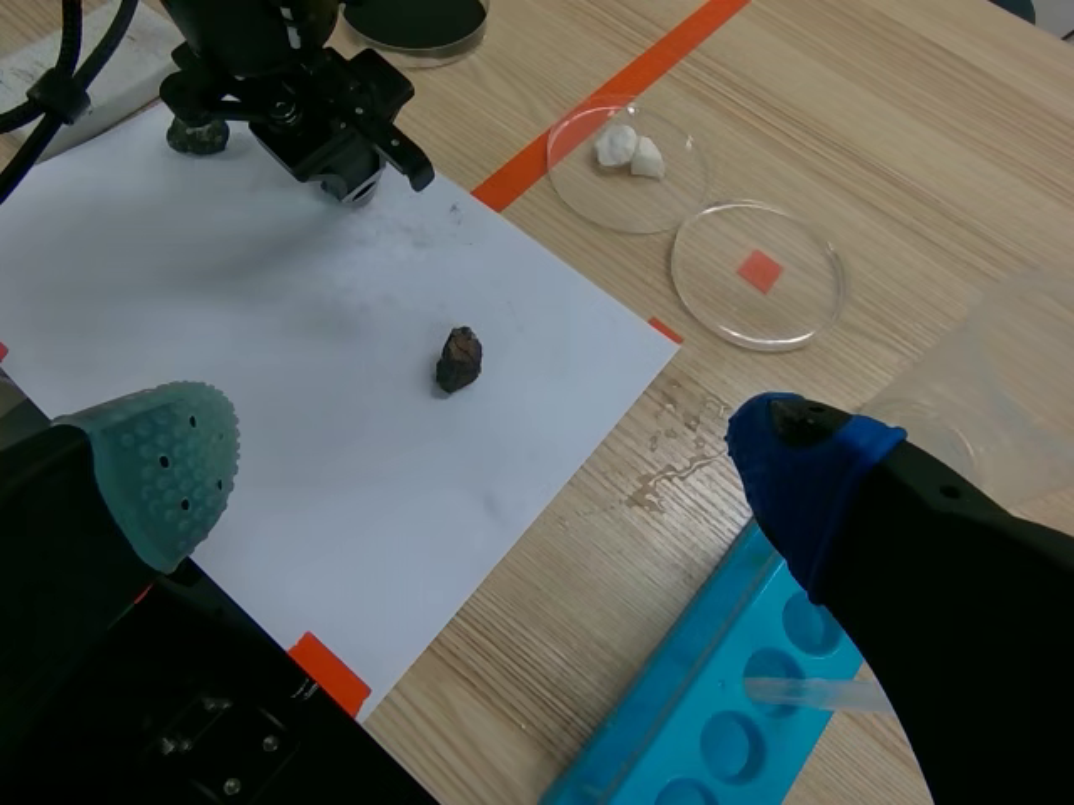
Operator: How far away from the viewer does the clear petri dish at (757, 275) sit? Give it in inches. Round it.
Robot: approx. 13 in
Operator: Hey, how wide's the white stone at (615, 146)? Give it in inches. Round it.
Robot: approx. 1 in
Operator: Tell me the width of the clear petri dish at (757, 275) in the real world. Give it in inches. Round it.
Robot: approx. 4 in
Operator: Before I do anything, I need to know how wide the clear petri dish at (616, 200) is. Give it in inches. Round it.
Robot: approx. 4 in
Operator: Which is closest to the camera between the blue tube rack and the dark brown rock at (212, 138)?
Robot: the blue tube rack
